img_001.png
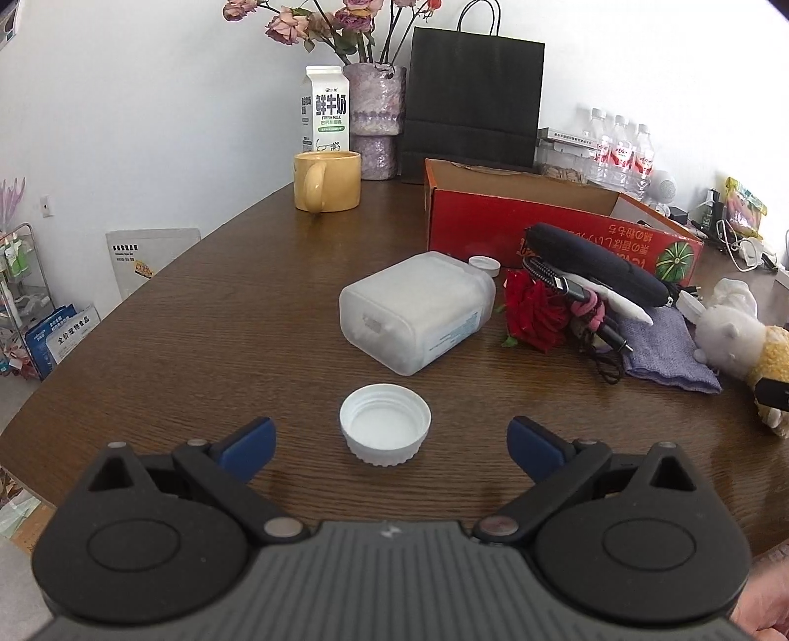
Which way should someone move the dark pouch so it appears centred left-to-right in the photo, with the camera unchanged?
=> left
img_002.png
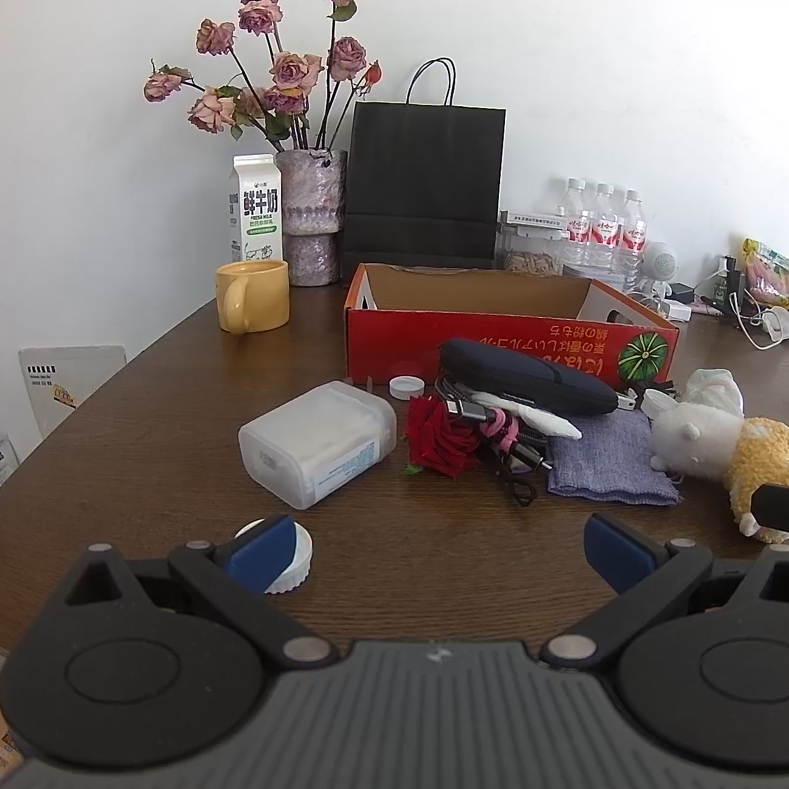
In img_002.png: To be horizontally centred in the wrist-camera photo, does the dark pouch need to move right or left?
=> left
